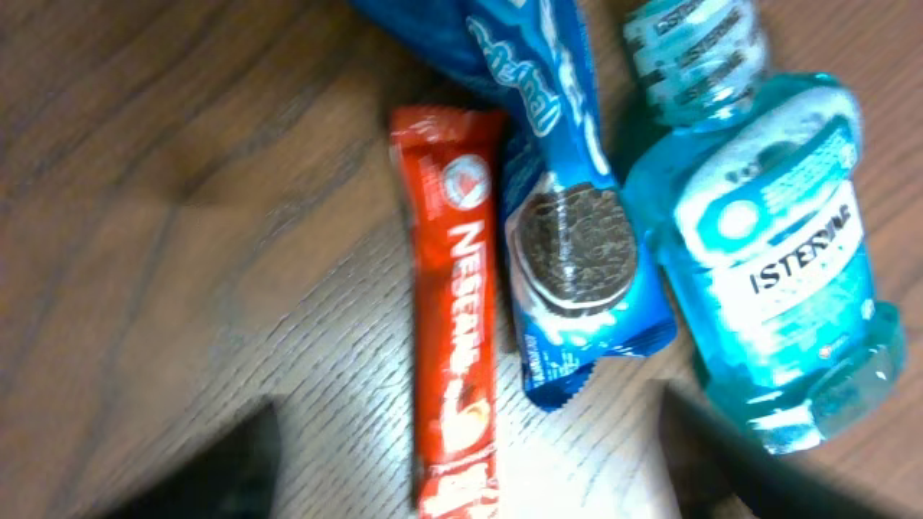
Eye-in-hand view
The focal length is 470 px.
> Which is it in the photo: is the teal mouthwash bottle located at column 742, row 203 to the left or to the right of the red stick packet located at column 443, row 137?
Right.
> Hey, if I nudge the gripper 2.4 cm forward, are the fingertips going to end up short of the teal mouthwash bottle located at column 742, row 203? (yes/no)
Yes.
> In which vertical direction within the image would the gripper move away from the teal mouthwash bottle located at column 742, row 203?
Down.
